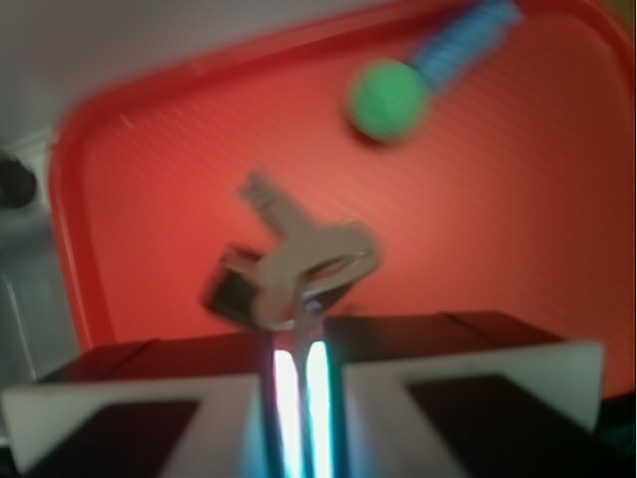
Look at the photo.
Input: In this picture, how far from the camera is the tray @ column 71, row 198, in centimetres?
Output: I'd say 21.3 cm.
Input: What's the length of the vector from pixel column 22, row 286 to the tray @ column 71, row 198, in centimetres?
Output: roughly 8.4 cm
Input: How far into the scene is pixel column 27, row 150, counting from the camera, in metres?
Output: It's about 0.224 m away.
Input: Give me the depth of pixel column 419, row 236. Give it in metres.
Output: 0.199 m, roughly.
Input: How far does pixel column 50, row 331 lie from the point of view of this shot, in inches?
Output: Looks like 8.9 in.
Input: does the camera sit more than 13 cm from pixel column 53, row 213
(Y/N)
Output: Y
